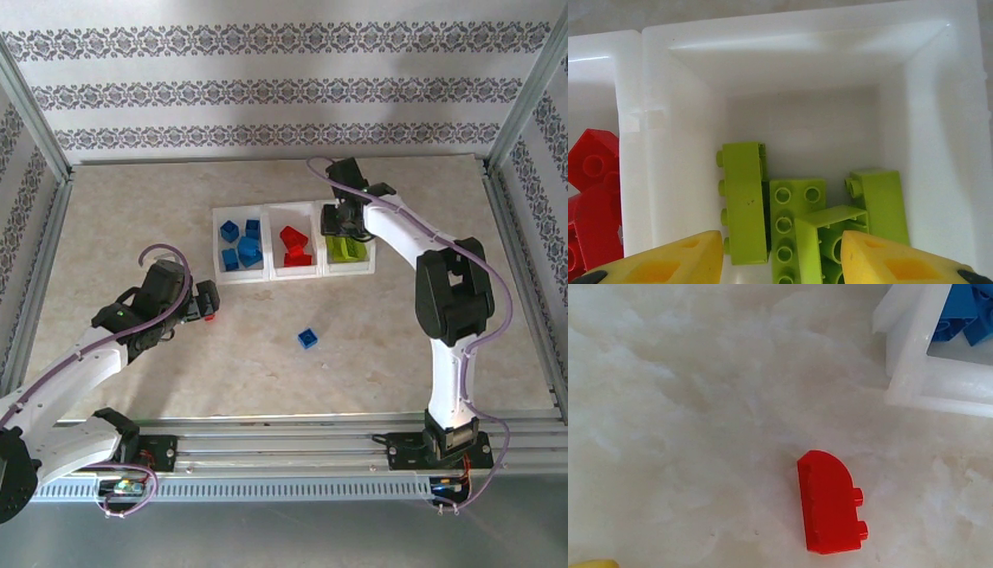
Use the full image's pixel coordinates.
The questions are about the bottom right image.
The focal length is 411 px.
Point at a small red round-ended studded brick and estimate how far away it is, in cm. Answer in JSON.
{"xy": [829, 502], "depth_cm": 18.9}
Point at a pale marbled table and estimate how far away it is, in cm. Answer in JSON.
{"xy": [654, 389], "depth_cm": 21.1}
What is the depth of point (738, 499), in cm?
20.9
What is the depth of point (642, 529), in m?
0.195
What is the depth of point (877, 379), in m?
0.243
